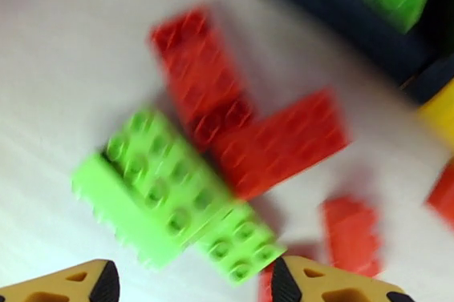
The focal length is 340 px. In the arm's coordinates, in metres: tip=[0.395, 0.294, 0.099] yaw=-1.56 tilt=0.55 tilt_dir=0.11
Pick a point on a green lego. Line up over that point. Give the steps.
Green lego: at (156, 191)
Going straight down, the gripper lands at: (202, 230)
Offset right in the picture: about -0.021 m
Offset up in the picture: about 0.015 m
Picture right, in the arm's axes = (cos(yaw), sin(yaw)) = (cos(-1.56), sin(-1.56)) = (0.011, -1.000)
Picture up, in the arm's axes = (-sin(yaw), cos(yaw)) = (1.000, 0.011)
Move = offset right * picture right + offset up * picture up = -0.021 * (0.011, -1.000) + 0.015 * (1.000, 0.011) = (0.015, 0.021) m
New position = tip + move = (0.395, 0.294) + (0.015, 0.021) = (0.410, 0.315) m
Distance to move = sqrt(0.015^2 + 0.021^2) = 0.026 m
Lined up already (within 0.02 m)? 0.026 >= 0.02, so no
